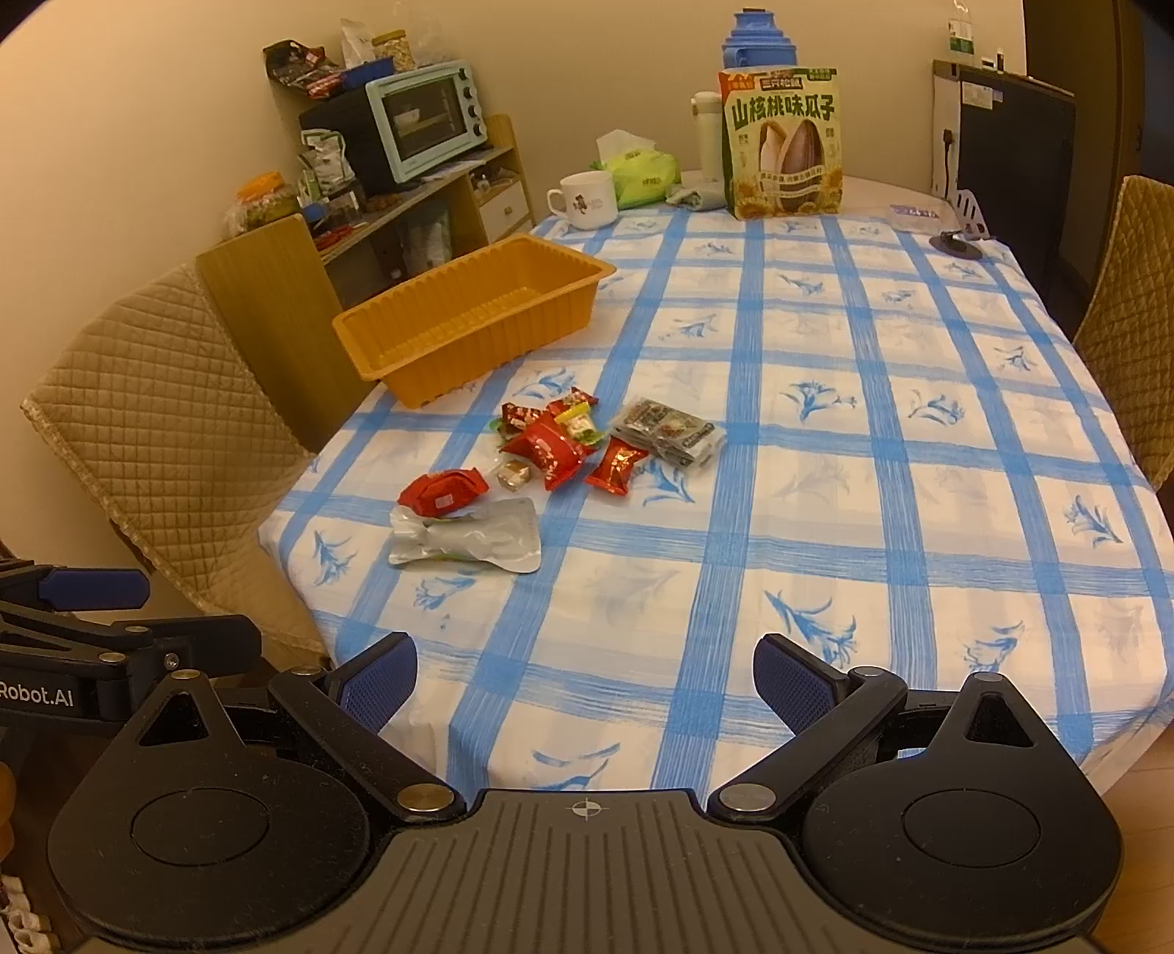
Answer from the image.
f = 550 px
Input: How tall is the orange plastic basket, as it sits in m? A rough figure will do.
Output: I'd say 0.06 metres.
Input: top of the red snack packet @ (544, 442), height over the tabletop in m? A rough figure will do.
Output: It reaches 0.03 metres.
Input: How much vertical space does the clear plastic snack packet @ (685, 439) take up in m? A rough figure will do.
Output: It stands 0.02 metres high.
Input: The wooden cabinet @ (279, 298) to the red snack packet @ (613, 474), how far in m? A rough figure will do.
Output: Around 0.97 metres.
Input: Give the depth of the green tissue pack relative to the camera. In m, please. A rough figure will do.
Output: 0.82 metres or so.
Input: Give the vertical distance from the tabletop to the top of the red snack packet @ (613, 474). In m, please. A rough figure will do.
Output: It reaches 0.02 metres.
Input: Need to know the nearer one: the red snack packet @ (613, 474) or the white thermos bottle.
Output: Should be the red snack packet.
